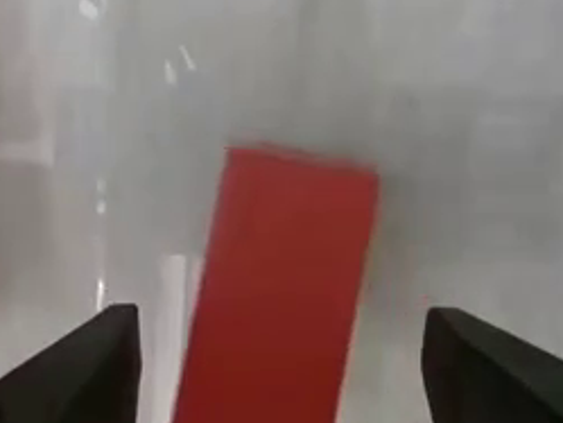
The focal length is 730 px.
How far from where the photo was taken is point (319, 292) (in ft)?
0.404

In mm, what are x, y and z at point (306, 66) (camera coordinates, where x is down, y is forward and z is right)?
(-27, 139, 4)

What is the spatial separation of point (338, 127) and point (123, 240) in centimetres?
4.8

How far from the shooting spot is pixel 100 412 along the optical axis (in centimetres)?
8.2

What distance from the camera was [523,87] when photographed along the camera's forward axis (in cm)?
14.0

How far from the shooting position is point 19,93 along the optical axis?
0.457ft

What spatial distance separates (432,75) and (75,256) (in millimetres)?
79

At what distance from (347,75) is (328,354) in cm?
5.2

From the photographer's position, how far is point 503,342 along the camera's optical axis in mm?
95

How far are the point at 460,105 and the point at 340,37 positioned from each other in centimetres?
2.6

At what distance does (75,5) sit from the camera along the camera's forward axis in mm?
135

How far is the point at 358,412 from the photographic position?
0.157 m

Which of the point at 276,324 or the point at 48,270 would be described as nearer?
the point at 276,324

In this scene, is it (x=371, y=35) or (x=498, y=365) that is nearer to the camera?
(x=498, y=365)

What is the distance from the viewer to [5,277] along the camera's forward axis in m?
0.149

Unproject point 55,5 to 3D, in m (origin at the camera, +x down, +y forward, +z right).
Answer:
(-0.039, 0.135, -0.043)

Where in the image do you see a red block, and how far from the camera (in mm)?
(272, 326), 121 mm

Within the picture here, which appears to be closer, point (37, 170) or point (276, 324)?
point (276, 324)
